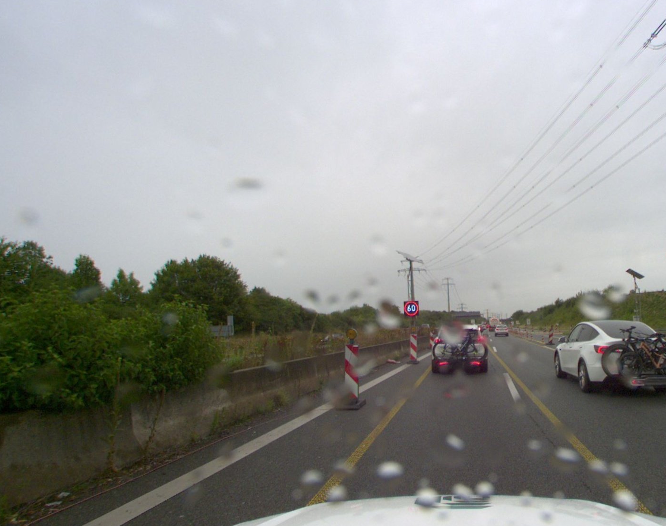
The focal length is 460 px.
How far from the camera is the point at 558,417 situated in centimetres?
660

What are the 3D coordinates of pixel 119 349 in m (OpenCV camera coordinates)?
(-2.21, 0.96, 5.61)

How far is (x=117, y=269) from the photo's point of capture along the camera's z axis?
225ft

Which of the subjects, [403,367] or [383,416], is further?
[403,367]

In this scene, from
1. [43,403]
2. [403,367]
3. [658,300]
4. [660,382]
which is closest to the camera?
[43,403]

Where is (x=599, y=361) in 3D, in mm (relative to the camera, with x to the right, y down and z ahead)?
(5231, 1883, 8053)

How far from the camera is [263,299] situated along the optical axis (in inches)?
3043

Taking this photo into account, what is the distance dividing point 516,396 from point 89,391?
710 cm

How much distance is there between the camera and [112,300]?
64459 mm

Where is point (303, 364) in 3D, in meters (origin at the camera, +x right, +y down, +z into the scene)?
(-0.61, 2.30, 10.84)

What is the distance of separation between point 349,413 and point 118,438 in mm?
3939

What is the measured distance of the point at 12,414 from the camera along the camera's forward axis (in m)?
4.78

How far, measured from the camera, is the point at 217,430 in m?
7.08

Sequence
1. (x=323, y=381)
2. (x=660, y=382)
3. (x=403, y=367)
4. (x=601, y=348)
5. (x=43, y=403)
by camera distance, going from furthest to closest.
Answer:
(x=403, y=367) → (x=323, y=381) → (x=601, y=348) → (x=660, y=382) → (x=43, y=403)

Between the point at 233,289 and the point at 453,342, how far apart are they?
58.4m

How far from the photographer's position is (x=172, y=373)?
6.33 metres

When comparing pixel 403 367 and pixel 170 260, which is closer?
pixel 403 367

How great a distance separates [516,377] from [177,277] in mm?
59357

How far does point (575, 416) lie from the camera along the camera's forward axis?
257 inches

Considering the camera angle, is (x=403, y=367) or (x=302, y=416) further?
(x=403, y=367)

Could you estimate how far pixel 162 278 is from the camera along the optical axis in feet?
221

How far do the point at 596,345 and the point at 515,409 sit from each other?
2.59 metres

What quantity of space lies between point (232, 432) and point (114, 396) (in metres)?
2.04
